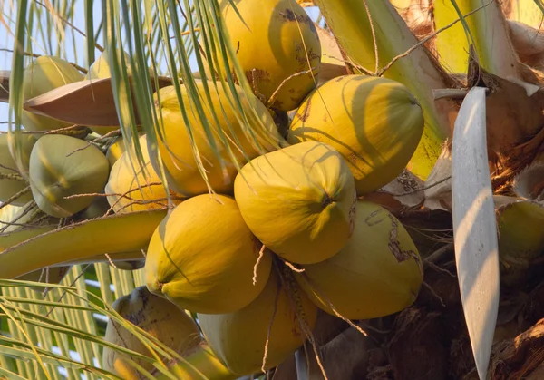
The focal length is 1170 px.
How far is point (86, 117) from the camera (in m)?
2.059
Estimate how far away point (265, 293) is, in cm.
195.3
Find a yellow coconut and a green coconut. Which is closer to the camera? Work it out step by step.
Yellow coconut: at (363, 126), depth: about 192.7 cm
Green coconut: at (66, 174), depth: about 212.7 cm
Comparison: 192.7 < 212.7
Closer: yellow coconut
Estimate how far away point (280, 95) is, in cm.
204.5
